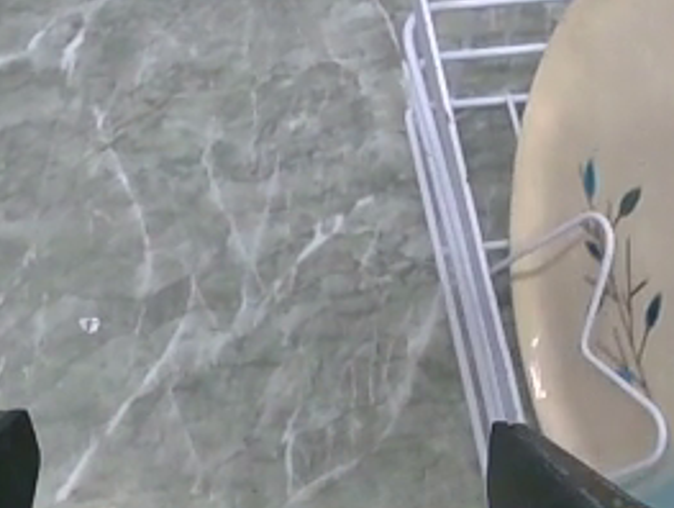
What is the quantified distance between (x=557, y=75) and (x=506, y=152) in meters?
0.09

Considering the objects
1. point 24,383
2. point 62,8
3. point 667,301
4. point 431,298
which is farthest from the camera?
point 62,8

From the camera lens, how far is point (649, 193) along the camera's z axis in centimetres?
30.9

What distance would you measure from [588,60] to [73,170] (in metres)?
0.20

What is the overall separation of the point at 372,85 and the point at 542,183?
11.0cm

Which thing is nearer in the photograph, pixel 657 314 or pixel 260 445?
pixel 657 314

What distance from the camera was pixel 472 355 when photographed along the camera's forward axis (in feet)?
1.26

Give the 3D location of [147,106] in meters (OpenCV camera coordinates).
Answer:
(-0.078, -0.060, 0.415)

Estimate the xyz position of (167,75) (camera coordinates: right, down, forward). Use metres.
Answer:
(-0.070, -0.074, 0.421)

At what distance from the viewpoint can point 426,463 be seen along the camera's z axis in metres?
0.37

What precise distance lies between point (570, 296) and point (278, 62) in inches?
6.64

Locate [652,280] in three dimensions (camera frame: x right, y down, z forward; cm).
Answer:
(9.5, 0.8, 30.6)

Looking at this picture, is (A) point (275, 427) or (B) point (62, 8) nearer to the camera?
(A) point (275, 427)

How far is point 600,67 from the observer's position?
1.065ft

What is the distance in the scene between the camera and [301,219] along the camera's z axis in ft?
1.32

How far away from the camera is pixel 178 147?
1.342 ft

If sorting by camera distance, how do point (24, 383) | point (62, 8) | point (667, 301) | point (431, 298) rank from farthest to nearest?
1. point (62, 8)
2. point (431, 298)
3. point (24, 383)
4. point (667, 301)

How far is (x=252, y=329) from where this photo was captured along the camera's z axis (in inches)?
15.13

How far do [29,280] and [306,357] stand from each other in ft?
0.36

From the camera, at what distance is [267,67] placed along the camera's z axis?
1.404 feet

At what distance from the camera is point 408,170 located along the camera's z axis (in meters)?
0.42

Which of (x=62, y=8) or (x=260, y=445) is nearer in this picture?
(x=260, y=445)
